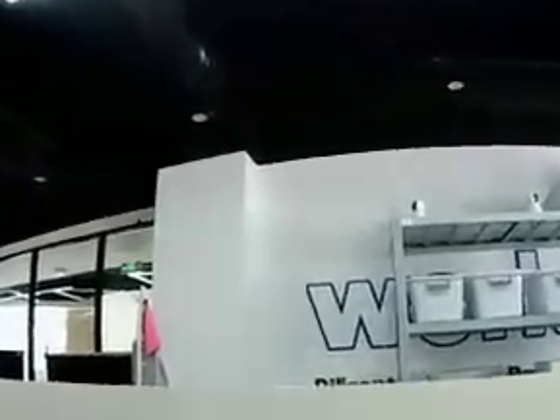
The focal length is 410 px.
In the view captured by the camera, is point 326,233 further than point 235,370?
Yes

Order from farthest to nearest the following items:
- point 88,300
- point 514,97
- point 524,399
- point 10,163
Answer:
point 88,300 > point 10,163 > point 514,97 > point 524,399

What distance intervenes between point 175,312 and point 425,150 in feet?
6.842

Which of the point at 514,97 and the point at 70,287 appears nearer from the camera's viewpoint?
the point at 514,97

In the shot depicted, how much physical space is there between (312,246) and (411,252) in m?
0.670

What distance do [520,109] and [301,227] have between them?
1.796 metres

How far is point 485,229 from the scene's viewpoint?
7.249 feet

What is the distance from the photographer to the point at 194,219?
284.6 cm

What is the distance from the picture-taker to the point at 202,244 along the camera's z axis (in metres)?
2.758

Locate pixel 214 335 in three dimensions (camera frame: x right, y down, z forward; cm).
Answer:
(-42.6, 79.2, 250.9)

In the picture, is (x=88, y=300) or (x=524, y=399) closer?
(x=524, y=399)

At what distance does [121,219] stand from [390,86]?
2.798m

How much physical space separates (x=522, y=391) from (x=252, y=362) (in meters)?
2.489

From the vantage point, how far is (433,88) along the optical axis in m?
2.521

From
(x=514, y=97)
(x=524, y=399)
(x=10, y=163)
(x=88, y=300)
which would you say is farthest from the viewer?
(x=88, y=300)

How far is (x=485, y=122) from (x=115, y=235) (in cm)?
341.8

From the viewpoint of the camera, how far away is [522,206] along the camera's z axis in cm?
249.3

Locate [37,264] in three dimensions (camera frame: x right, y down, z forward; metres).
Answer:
(-2.774, 0.458, 4.105)

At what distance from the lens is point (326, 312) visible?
8.595 ft

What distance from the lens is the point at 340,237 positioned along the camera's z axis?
277.0cm

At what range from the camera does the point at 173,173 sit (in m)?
3.054

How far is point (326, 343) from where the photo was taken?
2.547 m

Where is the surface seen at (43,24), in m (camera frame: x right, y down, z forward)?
(-1.339, -1.181, 1.937)
